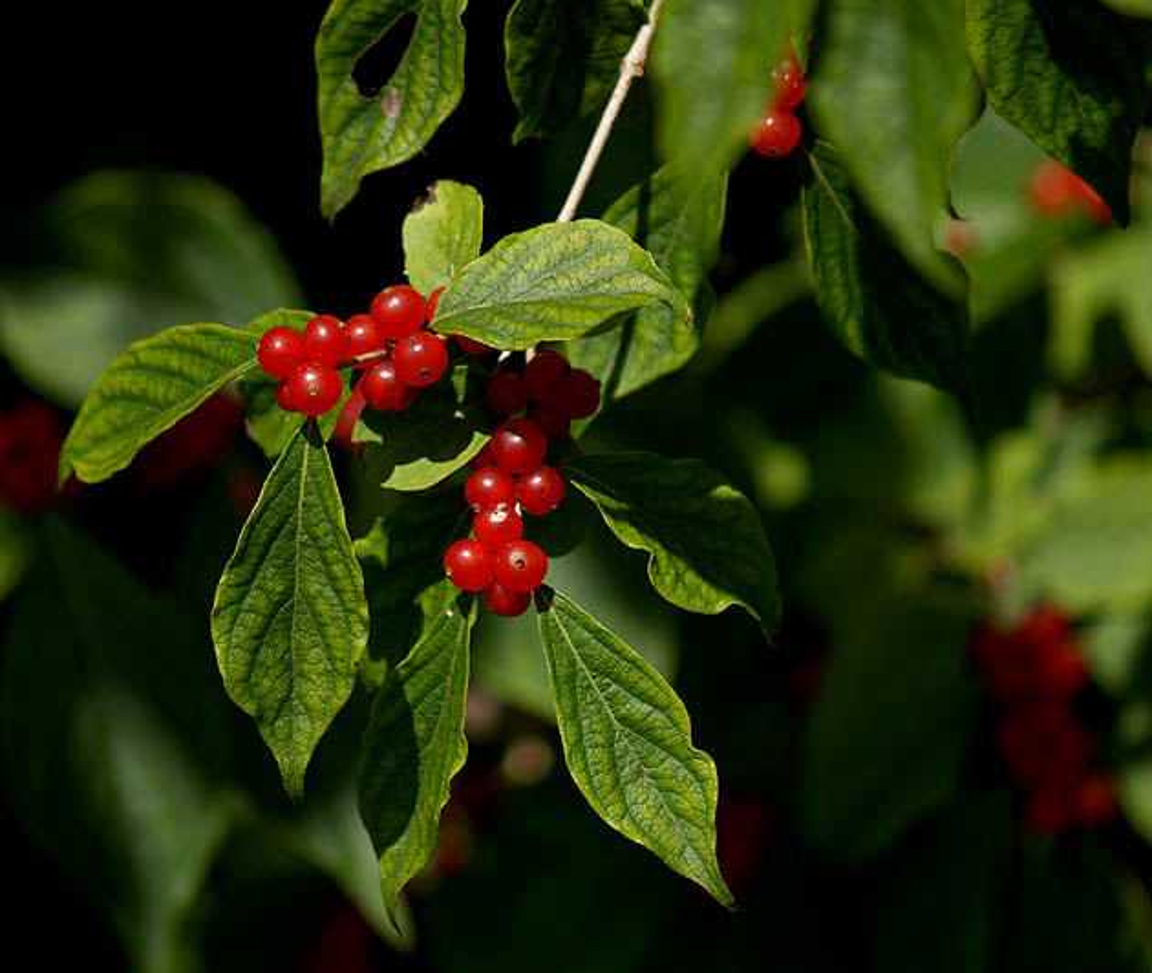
**Give me the longest visible dimension of the cluster of red berries at pixel (518, 480).**
Best guess, 0.034 meters.

**The cluster of red berries at pixel (518, 480) — how wide is it in reality?**
Maybe 0.013 meters.

**How long is the green leaf at pixel (293, 609), as best you can tell?**
Approximately 0.046 meters.

**For my lab report, what is the width of the green leaf at pixel (293, 609)?**
Probably around 0.020 meters.

